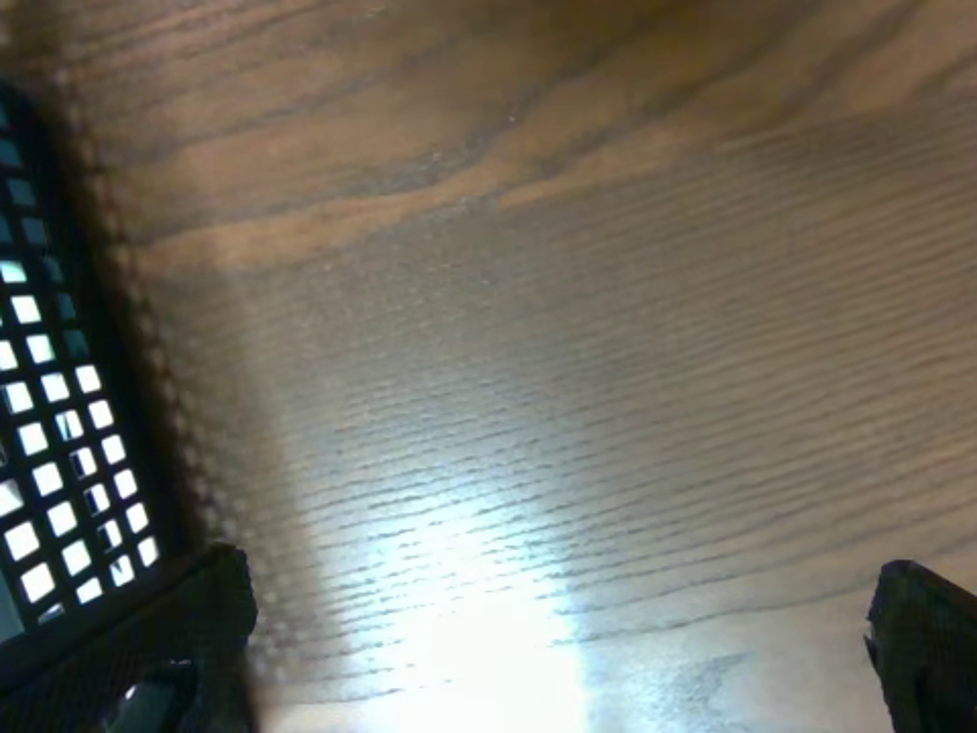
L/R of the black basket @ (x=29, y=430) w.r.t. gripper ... left
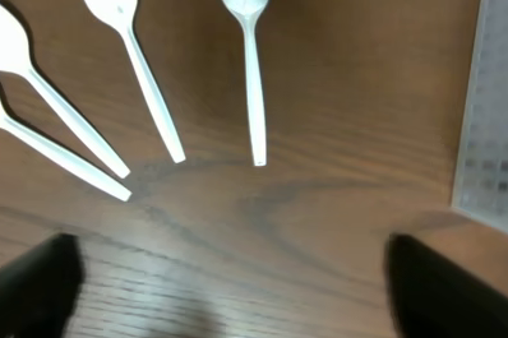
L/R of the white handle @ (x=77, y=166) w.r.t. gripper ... left
